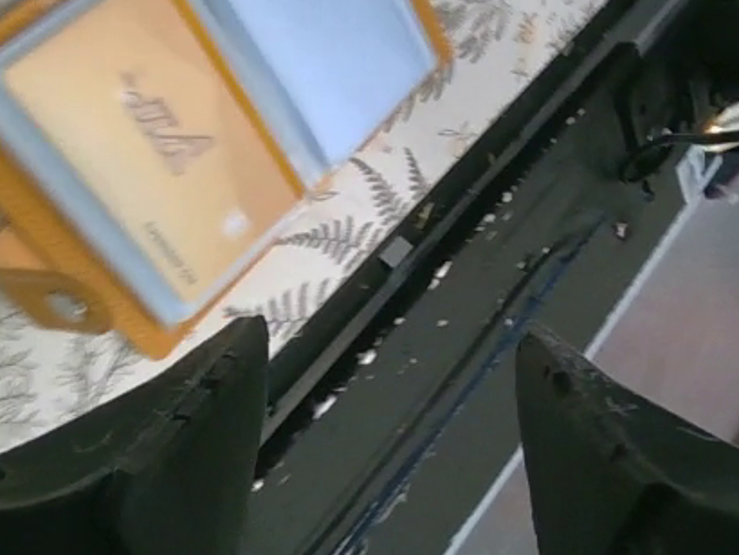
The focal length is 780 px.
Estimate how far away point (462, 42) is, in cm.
31.4
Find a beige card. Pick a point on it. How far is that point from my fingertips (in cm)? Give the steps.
Where the fingertips would meet: pixel (387, 335), depth ≈ 14.9 cm
Beige card: pixel (121, 85), depth ≈ 20.7 cm
Ahead = object depth - fingertip depth = 20.7 - 14.9 = 5.8 cm
Right of the fingertips ≈ -7.2 cm
Down from the fingertips ≈ -5.9 cm
Straight-line distance = √(ahead² + right² + down²) = √(5.8² + (-7.2)² + (-5.9)²) = 11.0 cm
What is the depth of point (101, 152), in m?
0.21
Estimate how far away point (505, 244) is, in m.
0.36
